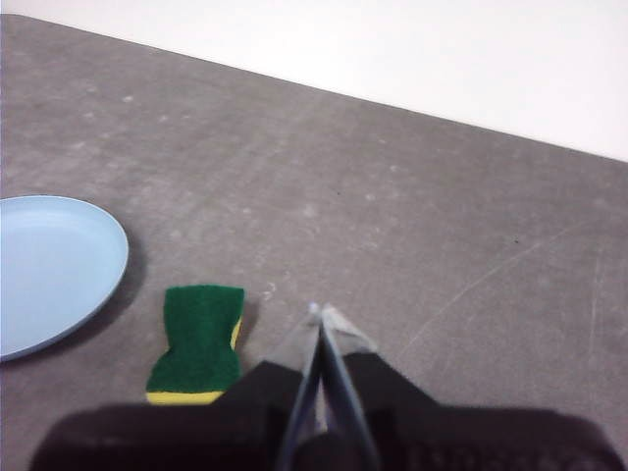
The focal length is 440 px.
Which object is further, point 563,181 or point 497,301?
point 563,181

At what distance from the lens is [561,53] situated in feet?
2.158

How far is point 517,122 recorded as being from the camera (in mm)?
735

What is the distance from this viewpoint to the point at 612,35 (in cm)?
62.5

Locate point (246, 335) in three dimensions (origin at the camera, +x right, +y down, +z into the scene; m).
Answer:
(-0.067, 0.091, 0.397)

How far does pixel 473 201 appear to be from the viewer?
0.590m

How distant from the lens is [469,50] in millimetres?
690

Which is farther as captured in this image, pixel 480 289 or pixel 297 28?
pixel 297 28

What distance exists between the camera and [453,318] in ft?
1.439

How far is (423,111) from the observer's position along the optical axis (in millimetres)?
769

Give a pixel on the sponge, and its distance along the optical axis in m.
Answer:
(199,340), 0.349 m

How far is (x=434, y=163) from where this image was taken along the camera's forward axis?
65.1 centimetres

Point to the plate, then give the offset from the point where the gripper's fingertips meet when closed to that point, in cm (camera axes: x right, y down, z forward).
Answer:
(54,264), offset (-25.6, 0.3, 29.2)

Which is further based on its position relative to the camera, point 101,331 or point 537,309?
point 537,309

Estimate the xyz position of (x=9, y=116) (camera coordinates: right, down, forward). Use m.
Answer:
(-0.431, -0.163, 0.610)

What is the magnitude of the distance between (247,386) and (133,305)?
36.0 cm

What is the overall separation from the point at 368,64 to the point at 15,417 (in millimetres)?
670

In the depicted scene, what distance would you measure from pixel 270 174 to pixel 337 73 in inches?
11.51

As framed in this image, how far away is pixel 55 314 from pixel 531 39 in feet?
2.309
